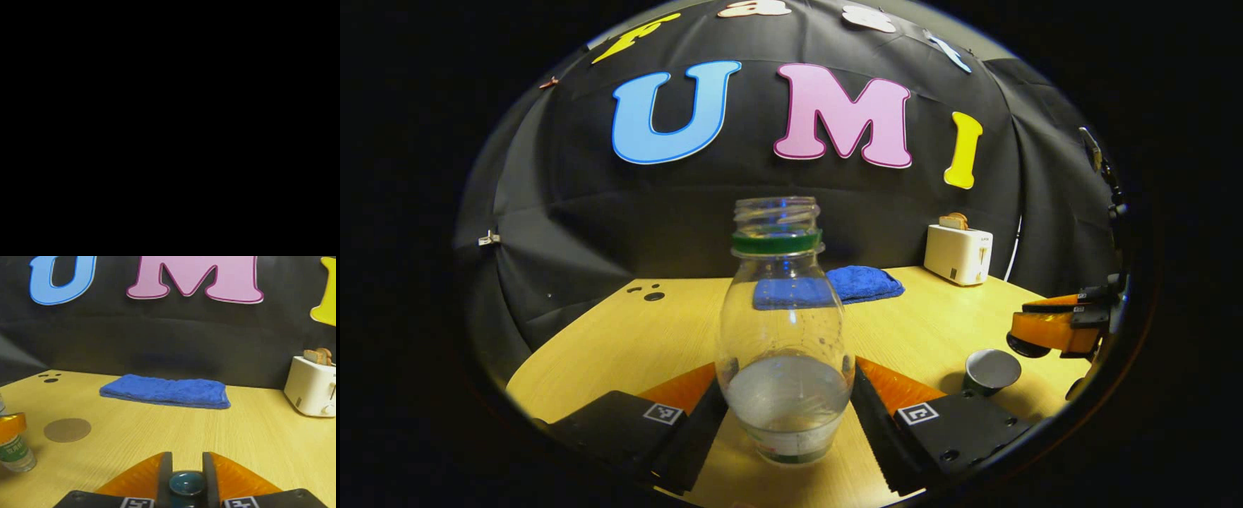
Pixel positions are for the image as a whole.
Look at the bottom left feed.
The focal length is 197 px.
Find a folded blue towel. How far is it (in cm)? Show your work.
Pixel: (164, 391)
Edges: (103, 385), (227, 396)
Span in pixels = √((227 − 103)² + (396 − 385)²) = 124 px
Physical span ≈ 36.4 cm
Distance = focal length × physical span ÷ span in pixels = 197 × 36.4 ÷ 124 = 57.8 cm
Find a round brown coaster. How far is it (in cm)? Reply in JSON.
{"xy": [67, 429], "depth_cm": 34.8}
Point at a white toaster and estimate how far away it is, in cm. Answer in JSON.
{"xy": [318, 387], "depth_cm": 41.5}
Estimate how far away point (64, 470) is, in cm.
23.4
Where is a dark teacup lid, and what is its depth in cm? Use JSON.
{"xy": [187, 502], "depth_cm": 9.1}
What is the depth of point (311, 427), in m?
0.396
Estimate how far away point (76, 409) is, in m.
0.445
